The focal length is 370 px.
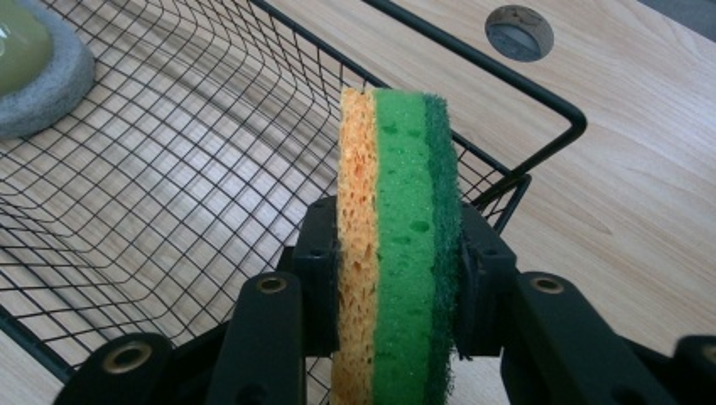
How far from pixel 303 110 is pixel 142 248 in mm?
119

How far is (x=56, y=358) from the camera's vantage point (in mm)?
107

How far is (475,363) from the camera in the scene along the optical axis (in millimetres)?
188

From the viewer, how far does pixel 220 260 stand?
0.643ft

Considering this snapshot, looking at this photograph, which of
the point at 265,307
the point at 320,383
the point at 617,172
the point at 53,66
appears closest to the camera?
the point at 265,307

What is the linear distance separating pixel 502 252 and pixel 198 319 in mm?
164

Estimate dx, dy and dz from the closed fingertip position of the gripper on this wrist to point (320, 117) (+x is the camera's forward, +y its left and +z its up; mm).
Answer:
(113, 32, 59)

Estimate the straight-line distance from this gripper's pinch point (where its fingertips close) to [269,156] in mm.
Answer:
123

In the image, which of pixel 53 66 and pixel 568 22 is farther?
pixel 568 22

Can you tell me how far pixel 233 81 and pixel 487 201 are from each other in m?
0.167

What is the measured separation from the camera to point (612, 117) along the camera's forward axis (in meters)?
0.240

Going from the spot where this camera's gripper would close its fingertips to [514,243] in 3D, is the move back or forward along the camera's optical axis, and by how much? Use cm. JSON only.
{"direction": "forward", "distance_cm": 9.8}

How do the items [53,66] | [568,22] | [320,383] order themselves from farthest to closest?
[568,22], [53,66], [320,383]

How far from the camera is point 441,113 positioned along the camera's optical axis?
0.087 metres

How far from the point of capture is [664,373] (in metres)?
0.061

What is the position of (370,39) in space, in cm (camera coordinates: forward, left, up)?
(24.7, -0.9, 11.0)

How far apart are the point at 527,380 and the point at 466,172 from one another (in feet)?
0.549

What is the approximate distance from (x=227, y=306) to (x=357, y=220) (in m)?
0.138

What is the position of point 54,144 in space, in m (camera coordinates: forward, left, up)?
(0.209, 0.174, 0.033)

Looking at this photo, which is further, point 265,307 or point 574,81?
point 574,81

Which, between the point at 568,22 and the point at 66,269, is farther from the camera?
the point at 568,22

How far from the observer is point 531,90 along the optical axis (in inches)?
3.80

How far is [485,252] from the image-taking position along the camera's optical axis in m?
0.075

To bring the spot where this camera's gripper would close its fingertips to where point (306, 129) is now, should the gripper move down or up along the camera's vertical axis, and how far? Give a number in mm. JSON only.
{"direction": "up", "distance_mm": 51}

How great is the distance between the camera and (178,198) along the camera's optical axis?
0.204 metres

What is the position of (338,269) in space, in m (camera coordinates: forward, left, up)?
(0.080, 0.004, -0.015)

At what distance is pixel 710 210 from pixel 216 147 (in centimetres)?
30.2
